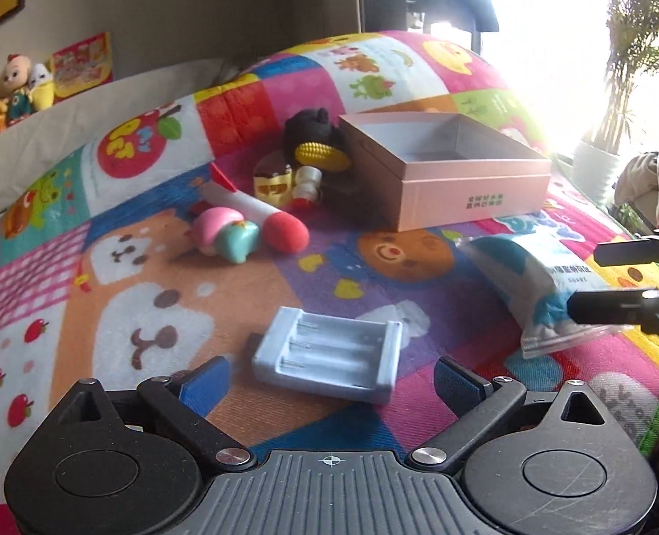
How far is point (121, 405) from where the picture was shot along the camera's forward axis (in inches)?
3.10

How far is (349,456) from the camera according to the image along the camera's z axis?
6.1 cm

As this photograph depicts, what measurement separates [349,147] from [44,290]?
39.1 cm

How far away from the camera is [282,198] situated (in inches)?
13.43

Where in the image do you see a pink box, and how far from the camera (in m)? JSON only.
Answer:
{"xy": [454, 181], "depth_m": 0.286}

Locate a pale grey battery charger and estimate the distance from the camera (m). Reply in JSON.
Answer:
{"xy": [330, 359], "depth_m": 0.176}

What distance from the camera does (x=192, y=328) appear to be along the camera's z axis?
0.215 meters

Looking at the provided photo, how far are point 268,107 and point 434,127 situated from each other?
0.245m

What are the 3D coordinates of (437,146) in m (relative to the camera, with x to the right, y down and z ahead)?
(0.165, -0.187, 0.470)

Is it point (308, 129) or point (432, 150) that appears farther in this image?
point (432, 150)

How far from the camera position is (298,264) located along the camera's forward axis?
27.1cm

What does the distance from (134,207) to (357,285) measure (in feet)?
1.084

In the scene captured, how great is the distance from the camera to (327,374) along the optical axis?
16.8cm

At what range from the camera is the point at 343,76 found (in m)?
0.455

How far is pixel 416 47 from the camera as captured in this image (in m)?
0.529

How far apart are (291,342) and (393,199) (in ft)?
0.577

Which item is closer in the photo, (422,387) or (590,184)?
(422,387)

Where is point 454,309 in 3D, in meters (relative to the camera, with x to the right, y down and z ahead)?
(0.088, 0.029, 0.223)

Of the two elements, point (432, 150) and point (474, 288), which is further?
point (432, 150)
